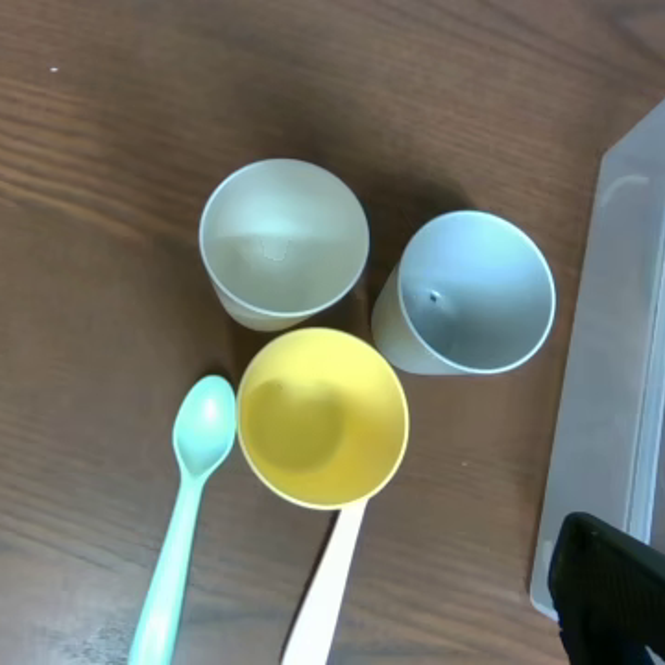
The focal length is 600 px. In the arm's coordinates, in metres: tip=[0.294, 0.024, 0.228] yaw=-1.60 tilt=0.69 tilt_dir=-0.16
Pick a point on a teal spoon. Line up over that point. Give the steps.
Teal spoon: pixel (189, 499)
Going straight down, the gripper lands at: (205, 494)
Gap right in the picture ≈ -0.009 m
Gap up in the picture ≈ -0.002 m
Picture right, in the arm's axes = (cos(yaw), sin(yaw)) = (cos(-1.60), sin(-1.60)) = (-0.029, -1.000)
Picture up, in the arm's axes = (-sin(yaw), cos(yaw)) = (1.000, -0.029)
Move = gap right × picture right + gap up × picture up = -0.009 × (-0.029, -1.000) + (-0.002) × (1.000, -0.029) = (-0.002, 0.009) m
Goal = tip + move = (0.294, 0.024) + (-0.002, 0.009) = (0.292, 0.033) m
Distance to move = √((-0.002)² + 0.009²) = 0.009 m
Lined up to begin with (within 0.02 m)? 0.009 < 0.02, so yes
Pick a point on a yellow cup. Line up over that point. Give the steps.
Yellow cup: pixel (322, 420)
Going straight down, the gripper lands at: (205, 494)
Gap right in the picture ≈ 0.064 m
Gap up in the picture ≈ 0.041 m
Picture right, in the arm's axes = (cos(yaw), sin(yaw)) = (cos(-1.60), sin(-1.60)) = (-0.029, -1.000)
Picture up, in the arm's axes = (-sin(yaw), cos(yaw)) = (1.000, -0.029)
Move = gap right × picture right + gap up × picture up = 0.064 × (-0.029, -1.000) + 0.041 × (1.000, -0.029) = (0.039, -0.065) m
Goal = tip + move = (0.294, 0.024) + (0.039, -0.065) = (0.333, -0.041) m
Distance to move = √(0.039² + (-0.065)²) = 0.076 m
Lined up to begin with (within 0.02 m)? 0.076 ≥ 0.02, so no
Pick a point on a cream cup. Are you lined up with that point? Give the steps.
Cream cup: pixel (285, 242)
Going straight down, the gripper lands at: (205, 494)
Gap right in the picture ≈ 0.040 m
Gap up in the picture ≈ 0.138 m
Picture right, in the arm's axes = (cos(yaw), sin(yaw)) = (cos(-1.60), sin(-1.60)) = (-0.029, -1.000)
Picture up, in the arm's axes = (-sin(yaw), cos(yaw)) = (1.000, -0.029)
Move = gap right × picture right + gap up × picture up = 0.040 × (-0.029, -1.000) + 0.138 × (1.000, -0.029) = (0.137, -0.044) m
Goal = tip + move = (0.294, 0.024) + (0.137, -0.044) = (0.431, -0.020) m
Distance to move = √(0.137² + (-0.044)²) = 0.144 m
Lined up (within 0.02 m)? 0.144 ≥ 0.02, so no
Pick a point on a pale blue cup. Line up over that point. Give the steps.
Pale blue cup: pixel (466, 292)
Going straight down, the gripper lands at: (205, 494)
Gap right in the picture ≈ 0.144 m
Gap up in the picture ≈ 0.112 m
Picture right, in the arm's axes = (cos(yaw), sin(yaw)) = (cos(-1.60), sin(-1.60)) = (-0.029, -1.000)
Picture up, in the arm's axes = (-sin(yaw), cos(yaw)) = (1.000, -0.029)
Move = gap right × picture right + gap up × picture up = 0.144 × (-0.029, -1.000) + 0.112 × (1.000, -0.029) = (0.108, -0.147) m
Goal = tip + move = (0.294, 0.024) + (0.108, -0.147) = (0.402, -0.123) m
Distance to move = √(0.108² + (-0.147)²) = 0.182 m
Lined up to begin with (within 0.02 m)? 0.182 ≥ 0.02, so no
